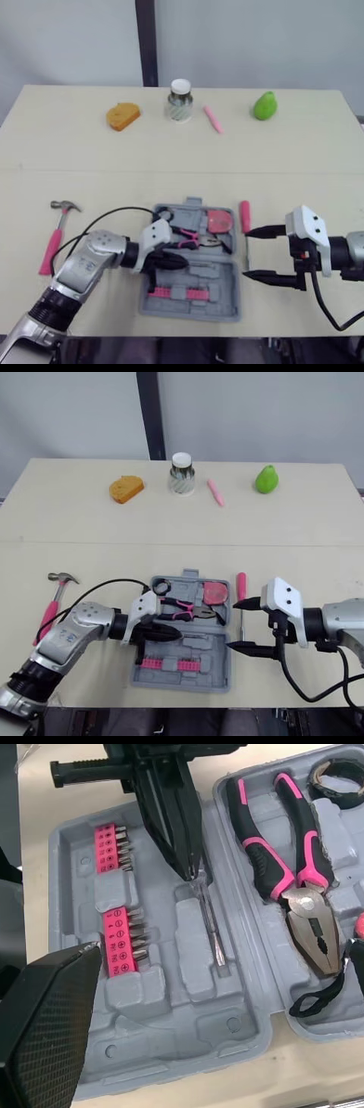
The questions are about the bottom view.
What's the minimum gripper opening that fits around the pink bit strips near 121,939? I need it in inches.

I'd say 0.6 in.

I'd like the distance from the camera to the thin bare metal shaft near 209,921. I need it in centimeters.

Its depth is about 22.2 cm.

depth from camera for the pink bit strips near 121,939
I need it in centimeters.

Around 22.3 cm.

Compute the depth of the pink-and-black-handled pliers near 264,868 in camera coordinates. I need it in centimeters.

22.2 cm from the camera.

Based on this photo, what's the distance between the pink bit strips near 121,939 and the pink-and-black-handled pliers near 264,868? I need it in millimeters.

About 97 mm.

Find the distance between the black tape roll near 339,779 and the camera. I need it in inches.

Close to 10.4 in.

